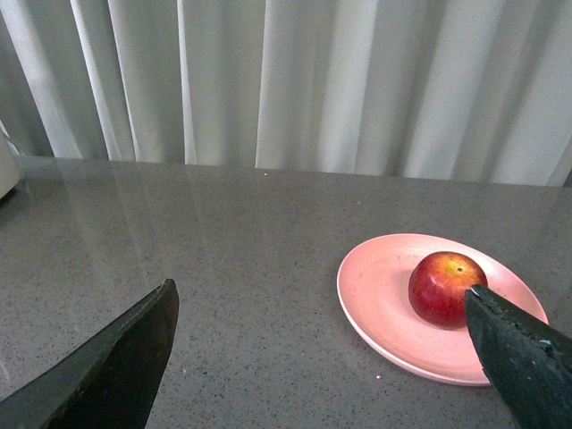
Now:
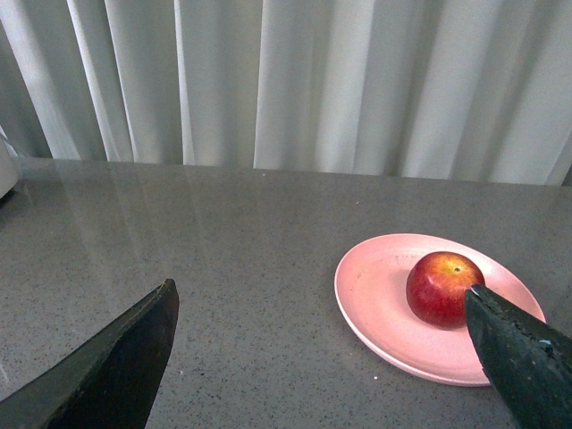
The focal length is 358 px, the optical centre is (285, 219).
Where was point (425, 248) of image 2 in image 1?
[427, 248]
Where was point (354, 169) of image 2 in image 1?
[355, 169]
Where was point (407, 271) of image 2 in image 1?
[409, 271]
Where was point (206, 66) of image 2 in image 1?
[209, 66]
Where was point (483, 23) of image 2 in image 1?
[485, 24]
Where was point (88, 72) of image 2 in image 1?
[91, 71]
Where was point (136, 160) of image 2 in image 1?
[137, 159]
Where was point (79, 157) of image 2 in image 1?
[80, 156]
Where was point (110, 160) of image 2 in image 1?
[111, 159]
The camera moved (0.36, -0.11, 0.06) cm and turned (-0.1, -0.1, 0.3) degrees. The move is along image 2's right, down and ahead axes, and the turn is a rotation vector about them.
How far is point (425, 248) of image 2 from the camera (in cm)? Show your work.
Match in image 1: (427, 248)
Lens distortion: small
Corrected for the turn = (427, 248) rotated by (0.1, 0.1, -0.3) degrees = (428, 247)
Disparity in x = 428 − 425 = 3 px, too small to triangulate
Depth ≈ 49.2 cm
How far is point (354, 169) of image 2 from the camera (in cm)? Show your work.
Match in image 1: (355, 169)
Lens distortion: small
Corrected for the turn = (355, 169) rotated by (0.1, 0.1, -0.3) degrees = (355, 168)
Disparity in x = 355 − 354 = 1 px, too small to triangulate
Depth ≈ 72.2 cm
